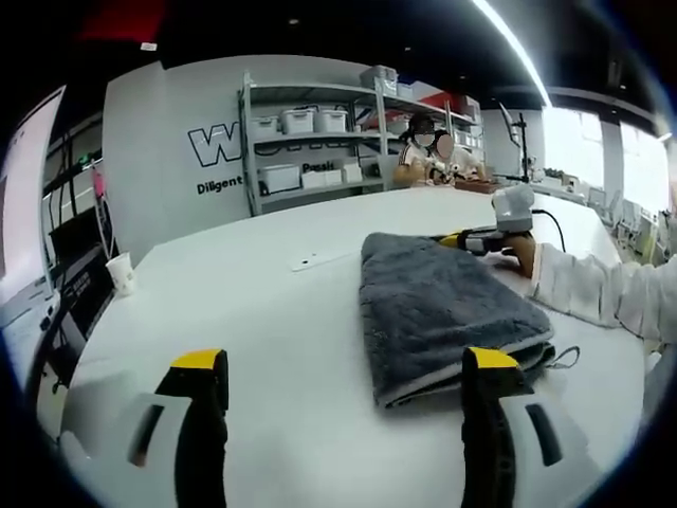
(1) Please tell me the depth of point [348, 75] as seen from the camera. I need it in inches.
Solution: The camera is separated from point [348, 75] by 98.6 in.
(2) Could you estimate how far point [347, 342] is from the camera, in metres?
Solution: The range from the camera to point [347, 342] is 0.222 m.
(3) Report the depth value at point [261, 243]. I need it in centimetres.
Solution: The distance between the lens and point [261, 243] is 54.9 cm.
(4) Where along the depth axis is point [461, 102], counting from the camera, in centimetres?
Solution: The estimated depth of point [461, 102] from the camera is 373.5 cm.
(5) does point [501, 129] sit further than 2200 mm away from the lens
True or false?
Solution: true
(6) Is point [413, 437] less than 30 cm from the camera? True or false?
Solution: true
